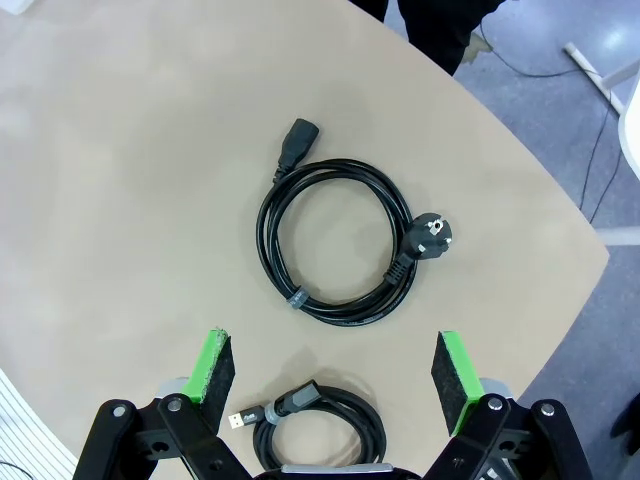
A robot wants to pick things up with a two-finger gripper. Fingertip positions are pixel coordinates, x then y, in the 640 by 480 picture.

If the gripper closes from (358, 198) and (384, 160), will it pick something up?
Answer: Yes

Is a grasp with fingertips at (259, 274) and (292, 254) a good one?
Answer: Yes

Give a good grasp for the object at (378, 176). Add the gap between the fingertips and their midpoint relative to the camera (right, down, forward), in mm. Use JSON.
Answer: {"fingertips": [[382, 245], [432, 202]], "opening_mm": 58, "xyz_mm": [74, -21, 304]}

